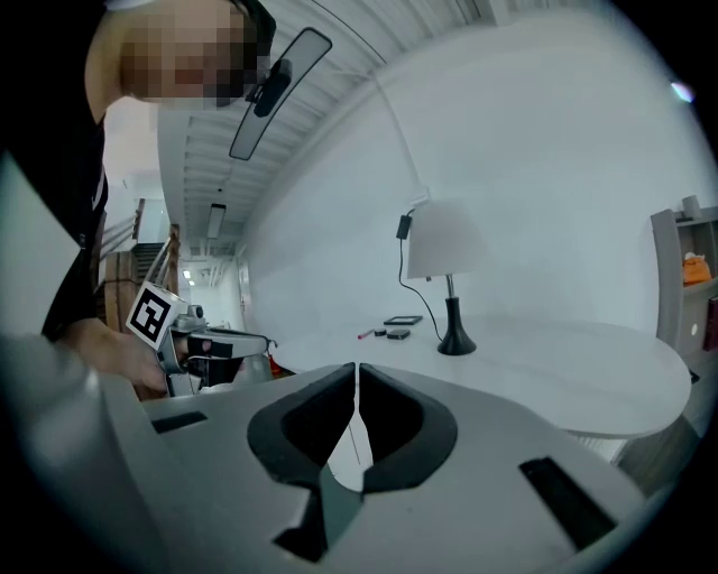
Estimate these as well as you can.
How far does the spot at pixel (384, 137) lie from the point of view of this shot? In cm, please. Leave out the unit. 81.2
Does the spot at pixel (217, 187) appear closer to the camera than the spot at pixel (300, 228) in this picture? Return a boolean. False
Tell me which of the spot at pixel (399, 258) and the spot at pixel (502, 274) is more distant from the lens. spot at pixel (399, 258)
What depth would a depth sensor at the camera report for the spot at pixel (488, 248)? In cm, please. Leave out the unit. 56.4
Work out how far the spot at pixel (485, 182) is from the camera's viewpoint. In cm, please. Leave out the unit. 53.7
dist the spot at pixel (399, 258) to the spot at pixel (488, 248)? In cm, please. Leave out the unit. 40.3
